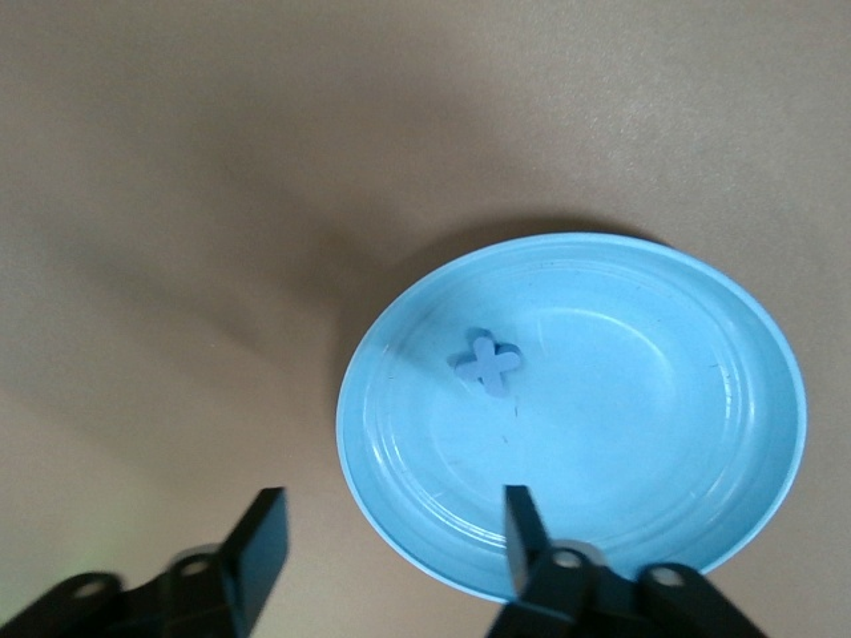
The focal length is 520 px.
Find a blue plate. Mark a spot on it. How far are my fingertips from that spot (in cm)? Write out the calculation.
Where the fingertips would meet: pixel (394, 508), depth ≈ 16.4 cm
Blue plate: pixel (692, 437), depth ≈ 23.7 cm
Ahead = object depth − fingertip depth = 23.7 − 16.4 = 7.3 cm
Right of the fingertips ≈ 13.3 cm
Down from the fingertips ≈ -0.6 cm
Total distance = √(ahead² + right² + down²) = √(7.3² + 13.3² + (-0.6)²) = 15.2 cm
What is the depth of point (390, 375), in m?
0.234
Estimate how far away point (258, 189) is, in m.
0.216
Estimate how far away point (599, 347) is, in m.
0.225
